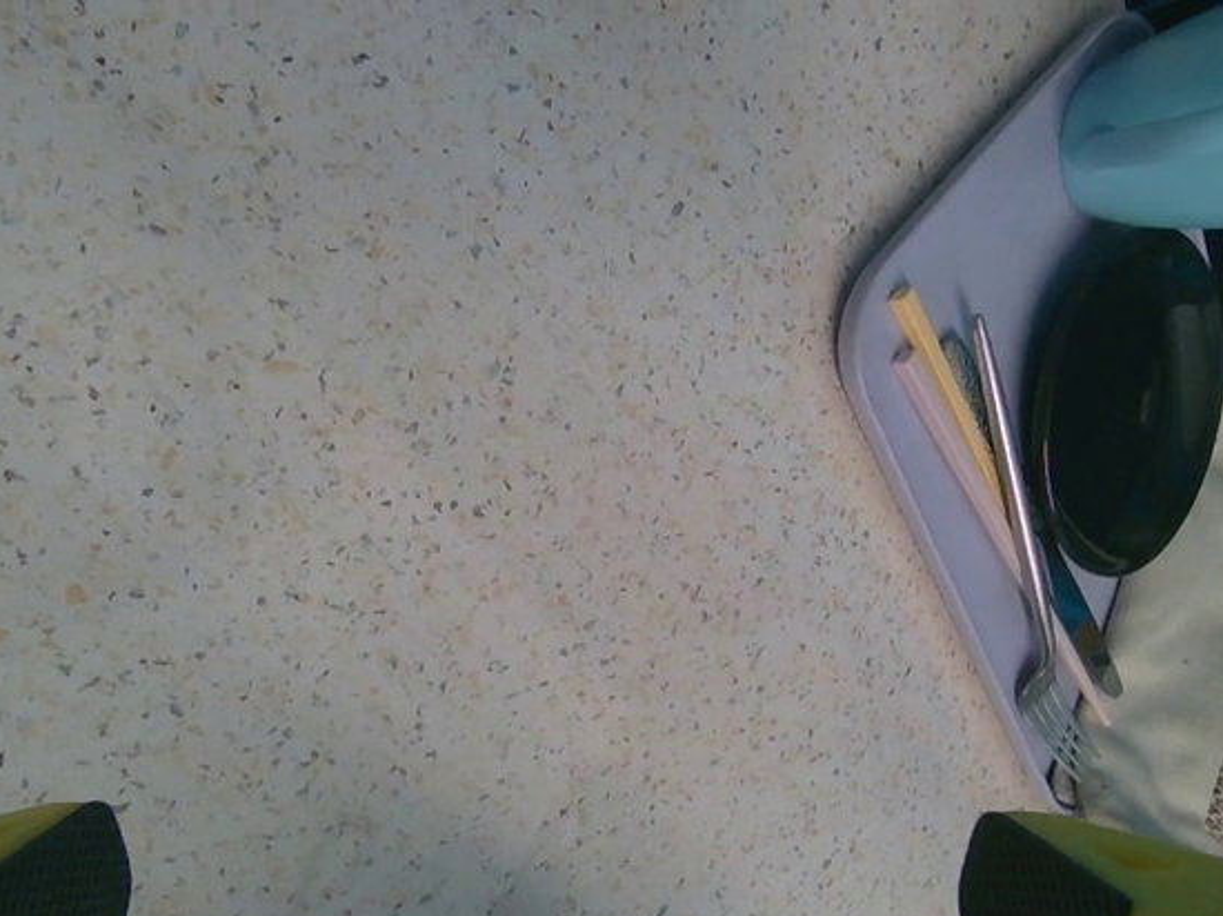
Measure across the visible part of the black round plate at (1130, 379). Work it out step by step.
True size: about 14.4 cm
Edges: (1102, 572), (1151, 231)
Apparent size = sqrt((1151 - 1102)^2 + (572 - 231)^2) = 345 px
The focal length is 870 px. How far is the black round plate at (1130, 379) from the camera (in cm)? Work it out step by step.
Distance from the camera = focal length * true size / apparent size = 870 * 14.4 / 345 = 36.3 cm
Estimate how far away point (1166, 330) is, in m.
0.384
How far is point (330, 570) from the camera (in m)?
0.221
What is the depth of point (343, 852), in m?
0.235
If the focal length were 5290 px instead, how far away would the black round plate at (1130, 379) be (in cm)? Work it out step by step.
Distance from the camera = focal length * true size / apparent size = 5290 * 14.4 / 345 = 220.8 cm
